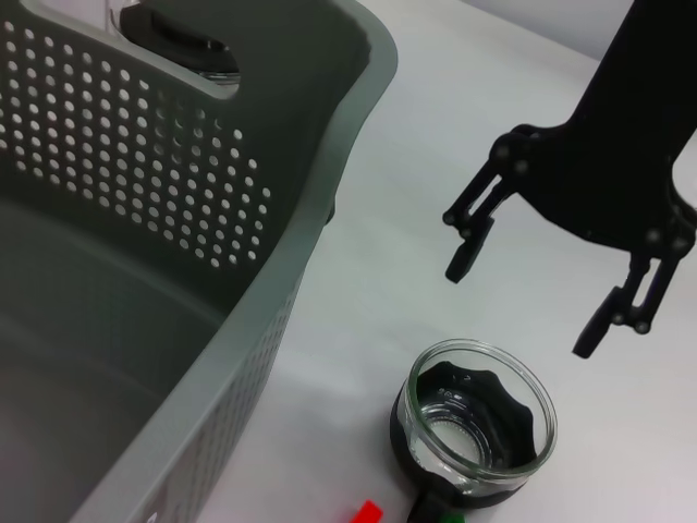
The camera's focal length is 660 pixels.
| distant one of the point at x=294, y=486, the point at x=130, y=484 | the point at x=294, y=486 |
| far object the point at x=245, y=71 vs the point at x=326, y=391 | the point at x=326, y=391 |
| the point at x=86, y=112 z distance from camera | 330 mm |
| depth reading for the point at x=435, y=364 | 342 mm |
| the point at x=291, y=340 depth value | 378 mm |
